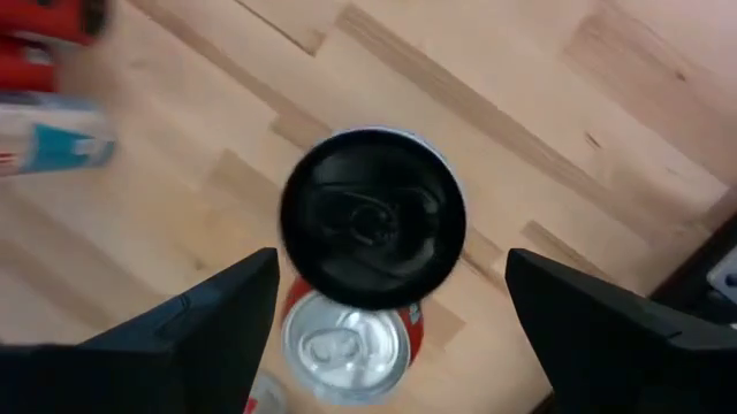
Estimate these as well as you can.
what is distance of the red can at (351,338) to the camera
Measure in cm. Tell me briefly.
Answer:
Roughly 15.1 cm from the viewpoint.
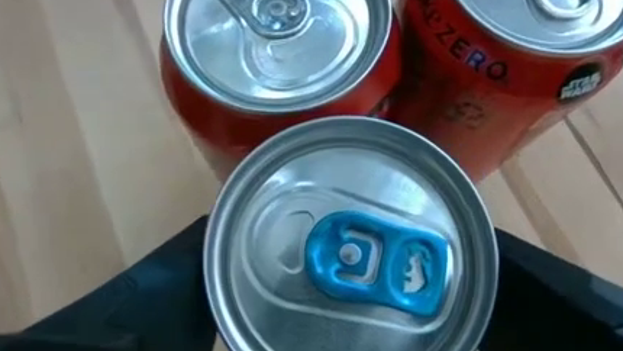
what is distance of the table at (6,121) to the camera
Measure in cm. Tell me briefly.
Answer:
Roughly 23.1 cm from the viewpoint.
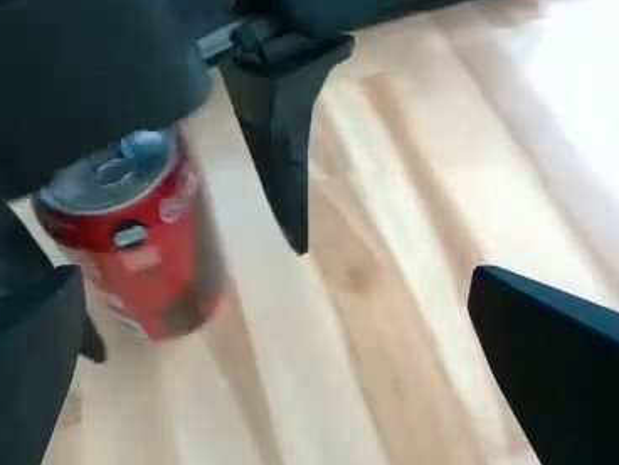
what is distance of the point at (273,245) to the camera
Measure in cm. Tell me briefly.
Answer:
Roughly 30.5 cm from the viewpoint.
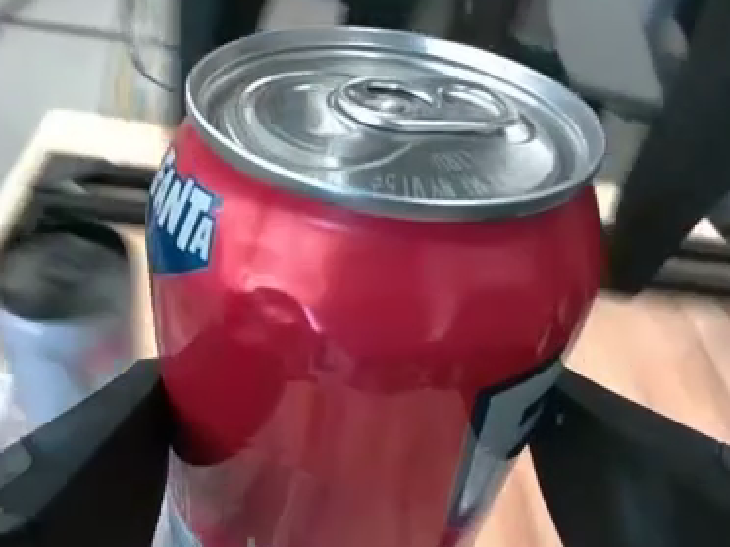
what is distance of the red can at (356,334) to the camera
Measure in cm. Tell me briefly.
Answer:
Roughly 7.0 cm from the viewpoint.
